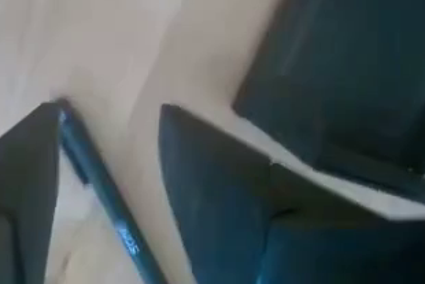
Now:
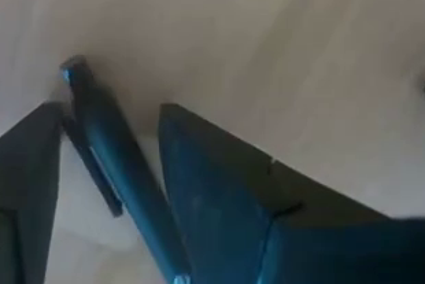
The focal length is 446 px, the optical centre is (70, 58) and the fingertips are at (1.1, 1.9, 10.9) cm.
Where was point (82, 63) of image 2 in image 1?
[62, 99]
